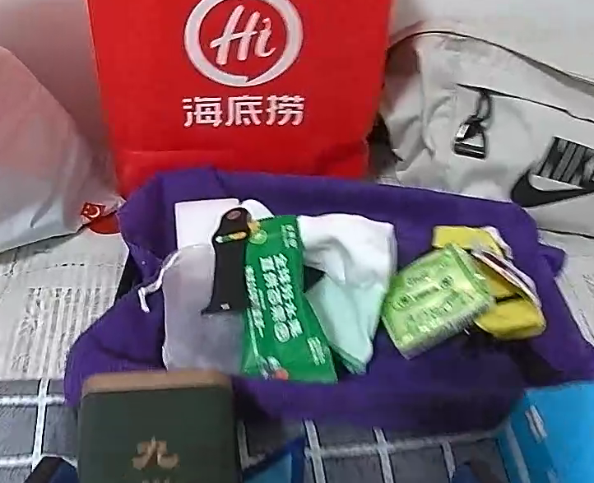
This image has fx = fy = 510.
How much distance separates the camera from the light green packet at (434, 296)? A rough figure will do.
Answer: The camera is 0.33 meters from the light green packet at (434, 296).
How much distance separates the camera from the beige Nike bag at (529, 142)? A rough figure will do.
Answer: The camera is 0.43 meters from the beige Nike bag at (529, 142).
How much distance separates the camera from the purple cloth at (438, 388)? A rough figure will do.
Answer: The camera is 0.28 meters from the purple cloth at (438, 388).
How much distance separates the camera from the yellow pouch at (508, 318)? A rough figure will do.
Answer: The camera is 0.33 meters from the yellow pouch at (508, 318).
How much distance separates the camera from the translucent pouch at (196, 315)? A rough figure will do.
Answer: The camera is 0.30 meters from the translucent pouch at (196, 315).
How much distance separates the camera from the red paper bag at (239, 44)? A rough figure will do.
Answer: The camera is 0.36 meters from the red paper bag at (239, 44).
